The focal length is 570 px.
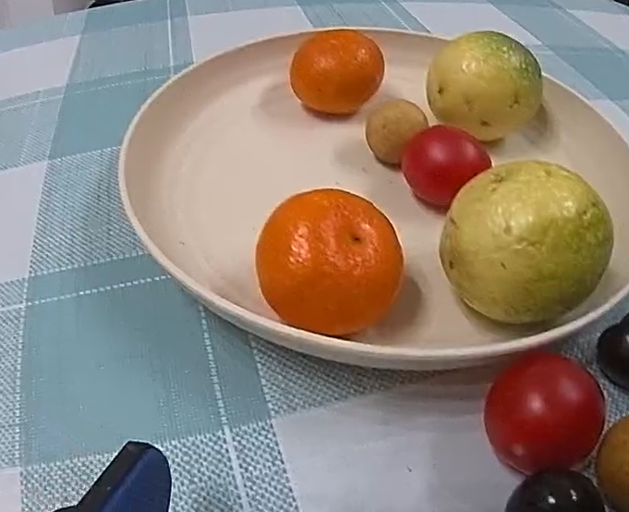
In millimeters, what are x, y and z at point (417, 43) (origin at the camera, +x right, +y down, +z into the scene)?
(48, -106, 265)

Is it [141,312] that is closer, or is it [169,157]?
[141,312]

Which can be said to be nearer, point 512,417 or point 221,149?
point 512,417

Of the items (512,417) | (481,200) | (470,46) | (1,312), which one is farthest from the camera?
(470,46)

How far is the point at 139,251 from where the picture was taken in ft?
0.64

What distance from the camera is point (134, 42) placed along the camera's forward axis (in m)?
0.32

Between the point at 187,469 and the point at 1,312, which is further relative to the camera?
the point at 1,312

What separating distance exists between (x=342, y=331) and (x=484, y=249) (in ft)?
0.14

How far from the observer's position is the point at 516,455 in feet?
0.40

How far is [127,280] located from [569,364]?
0.456ft

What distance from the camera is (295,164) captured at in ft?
0.73

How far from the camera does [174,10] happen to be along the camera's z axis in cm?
36.0

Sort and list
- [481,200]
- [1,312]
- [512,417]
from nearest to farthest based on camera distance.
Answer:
[512,417] < [481,200] < [1,312]

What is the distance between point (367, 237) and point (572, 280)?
5.6cm

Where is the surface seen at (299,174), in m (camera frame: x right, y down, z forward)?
(-0.006, -0.031, 0.218)

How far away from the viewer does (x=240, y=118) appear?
0.802ft

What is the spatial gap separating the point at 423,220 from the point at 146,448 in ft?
0.43

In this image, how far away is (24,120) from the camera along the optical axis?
0.26 m

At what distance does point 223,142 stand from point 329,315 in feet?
0.37

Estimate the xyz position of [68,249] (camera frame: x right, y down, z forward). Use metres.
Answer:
(-0.090, -0.003, 0.193)

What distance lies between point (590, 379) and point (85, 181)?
0.653ft

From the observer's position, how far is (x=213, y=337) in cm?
16.8

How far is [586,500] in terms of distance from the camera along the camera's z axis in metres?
0.11
